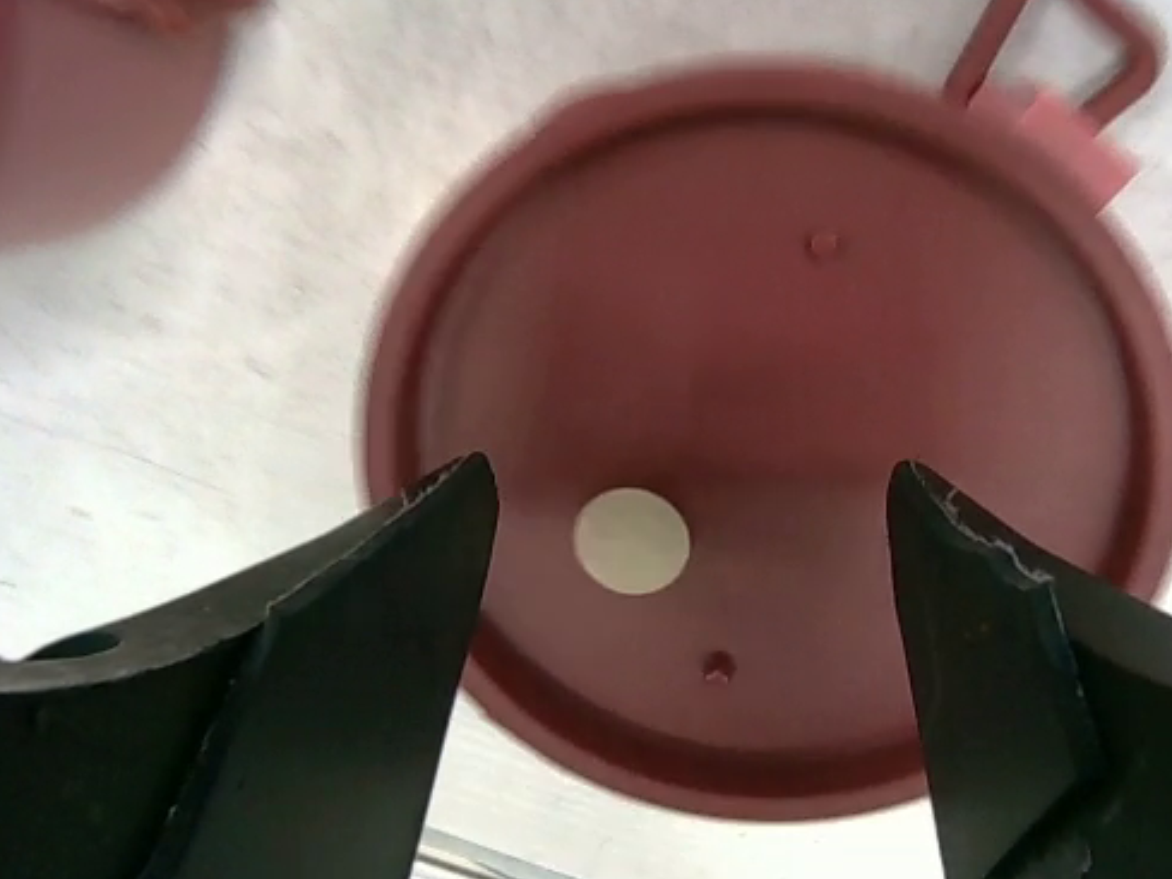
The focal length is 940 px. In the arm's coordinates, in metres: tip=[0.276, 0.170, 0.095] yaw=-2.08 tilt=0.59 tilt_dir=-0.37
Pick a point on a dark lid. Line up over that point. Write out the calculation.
Dark lid: at (740, 289)
Spot straight below the gripper: (705, 430)
Error right in the image ≈ 0.006 m
Error up in the image ≈ 0.026 m
Image right, in the arm's axes = (cos(yaw), sin(yaw)) = (cos(-2.08), sin(-2.08)) = (-0.487, -0.873)
Image up, in the arm's axes = (-sin(yaw), cos(yaw)) = (0.873, -0.487)
Move = error right × image right + error up × image up = 0.006 × (-0.487, -0.873) + 0.026 × (0.873, -0.487) = (0.020, -0.018) m
Goal = tip + move = (0.276, 0.170) + (0.020, -0.018) = (0.296, 0.152) m
Length of the move = √(0.020² + (-0.018)²) = 0.027 m
Lined up already (within 0.02 m)? 0.027 ≥ 0.02, so no
